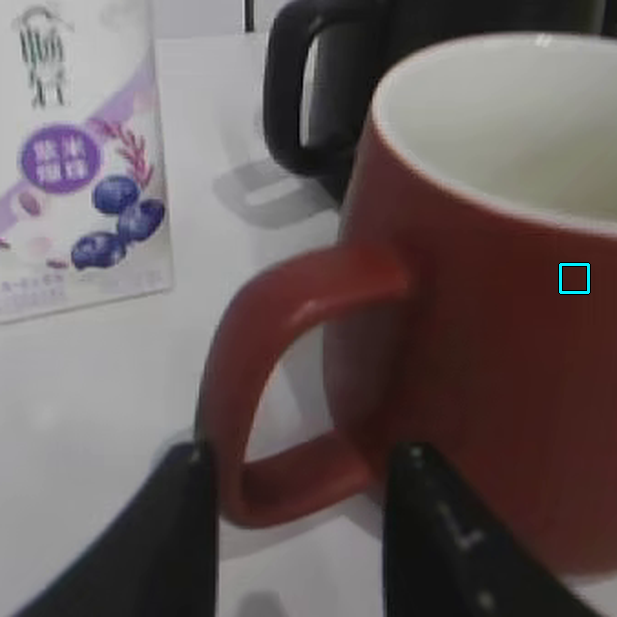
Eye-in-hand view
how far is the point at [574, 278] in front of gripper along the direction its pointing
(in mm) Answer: 30mm.
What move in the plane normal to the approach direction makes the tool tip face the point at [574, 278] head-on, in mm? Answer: 43mm right, 24mm up.
